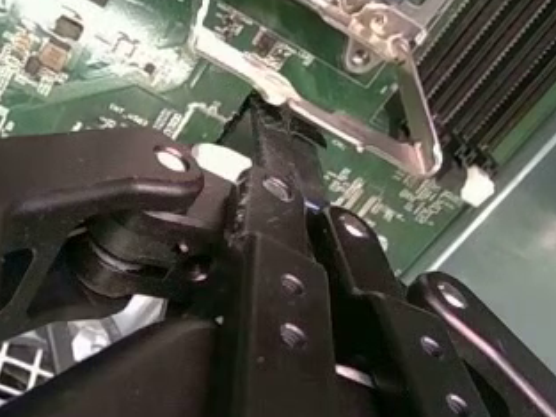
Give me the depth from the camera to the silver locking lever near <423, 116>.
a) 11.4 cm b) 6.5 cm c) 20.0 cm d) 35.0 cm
c
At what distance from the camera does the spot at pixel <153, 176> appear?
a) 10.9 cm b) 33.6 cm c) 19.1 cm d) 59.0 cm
a
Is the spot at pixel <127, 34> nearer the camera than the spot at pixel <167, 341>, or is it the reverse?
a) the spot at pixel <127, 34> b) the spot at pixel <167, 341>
b
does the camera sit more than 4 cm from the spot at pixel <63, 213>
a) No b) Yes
b
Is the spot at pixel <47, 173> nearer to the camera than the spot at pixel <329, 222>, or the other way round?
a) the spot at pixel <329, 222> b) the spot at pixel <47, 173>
b
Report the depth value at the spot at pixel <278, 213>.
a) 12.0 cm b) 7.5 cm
a
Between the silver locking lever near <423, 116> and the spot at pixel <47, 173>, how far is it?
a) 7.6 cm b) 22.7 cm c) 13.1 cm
c
